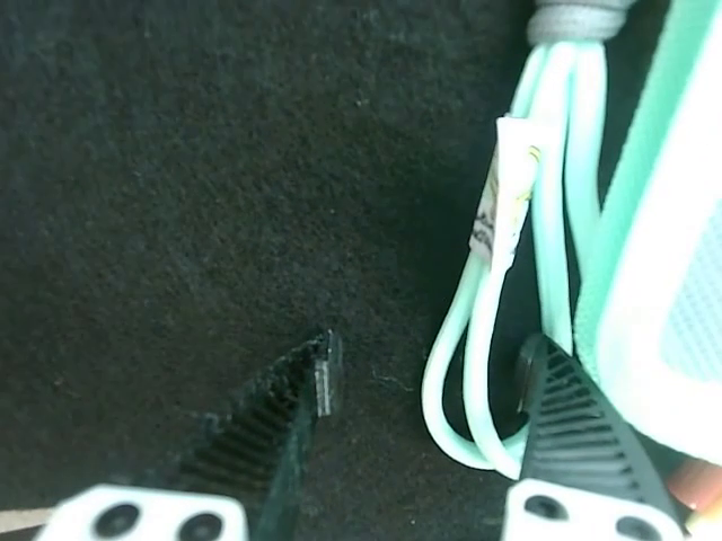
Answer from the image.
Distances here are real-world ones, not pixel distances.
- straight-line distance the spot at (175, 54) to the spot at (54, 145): 4 centimeters
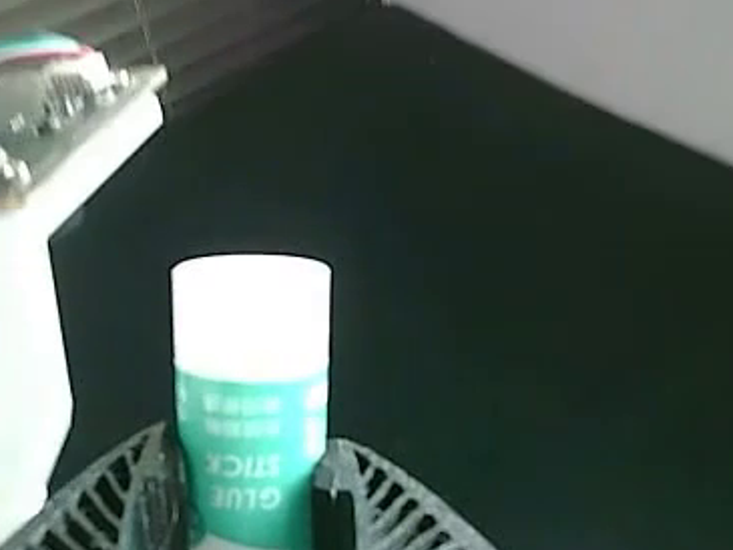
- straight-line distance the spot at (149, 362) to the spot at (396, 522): 42 centimeters
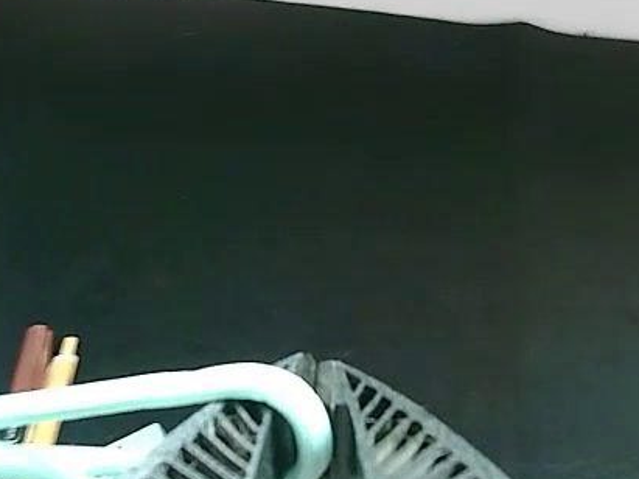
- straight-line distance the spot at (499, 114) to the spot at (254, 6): 20 centimeters
